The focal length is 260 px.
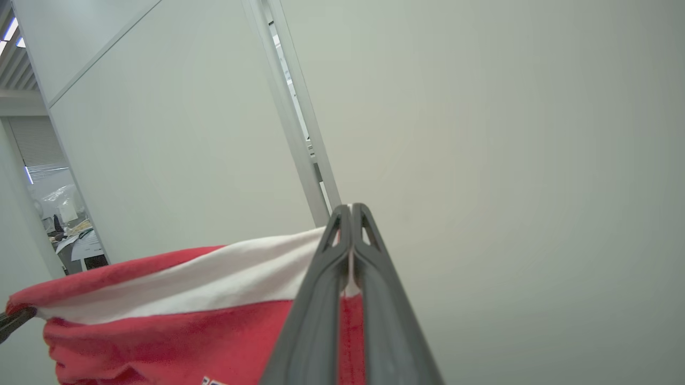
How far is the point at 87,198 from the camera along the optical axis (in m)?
0.887

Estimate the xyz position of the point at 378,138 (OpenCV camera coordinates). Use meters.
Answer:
(0.072, -0.105, 0.528)

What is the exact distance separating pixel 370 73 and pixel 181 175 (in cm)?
56.8

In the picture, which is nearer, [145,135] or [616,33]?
[616,33]

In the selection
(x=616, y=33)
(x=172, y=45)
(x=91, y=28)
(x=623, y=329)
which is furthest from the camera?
(x=91, y=28)

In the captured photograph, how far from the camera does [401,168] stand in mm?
523

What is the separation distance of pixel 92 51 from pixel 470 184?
1.103 metres

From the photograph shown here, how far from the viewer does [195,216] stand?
2.396ft

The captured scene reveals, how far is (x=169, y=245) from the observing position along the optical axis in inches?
30.90

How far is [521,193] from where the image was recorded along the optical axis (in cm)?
46.0

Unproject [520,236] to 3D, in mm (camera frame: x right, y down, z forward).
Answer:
(323, 82, 472)

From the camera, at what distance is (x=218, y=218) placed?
27.73 inches

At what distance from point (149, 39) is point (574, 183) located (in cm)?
101.0

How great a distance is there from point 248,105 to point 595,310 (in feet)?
2.654

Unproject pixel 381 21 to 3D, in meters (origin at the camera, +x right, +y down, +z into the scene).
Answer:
(0.073, -0.318, 0.487)

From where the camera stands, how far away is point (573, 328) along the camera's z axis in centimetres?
46.9

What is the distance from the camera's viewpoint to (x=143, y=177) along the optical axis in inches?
30.35

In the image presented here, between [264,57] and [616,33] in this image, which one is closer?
[616,33]

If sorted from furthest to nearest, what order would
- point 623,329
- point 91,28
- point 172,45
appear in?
point 91,28 > point 172,45 > point 623,329

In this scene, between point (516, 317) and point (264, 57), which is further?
point (264, 57)

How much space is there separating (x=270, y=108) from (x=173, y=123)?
1.002 ft

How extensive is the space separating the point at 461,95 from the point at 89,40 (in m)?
1.056

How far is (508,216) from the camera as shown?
47.3 centimetres
